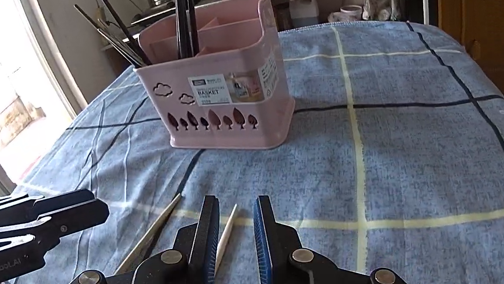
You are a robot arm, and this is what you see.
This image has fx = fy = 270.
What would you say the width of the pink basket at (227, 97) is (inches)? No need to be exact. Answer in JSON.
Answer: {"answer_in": 6}
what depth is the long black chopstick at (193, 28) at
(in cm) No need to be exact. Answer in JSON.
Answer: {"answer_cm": 23}
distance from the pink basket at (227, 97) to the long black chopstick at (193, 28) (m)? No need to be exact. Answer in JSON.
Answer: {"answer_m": 0.07}
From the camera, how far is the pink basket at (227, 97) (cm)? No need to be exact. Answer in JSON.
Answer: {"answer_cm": 25}
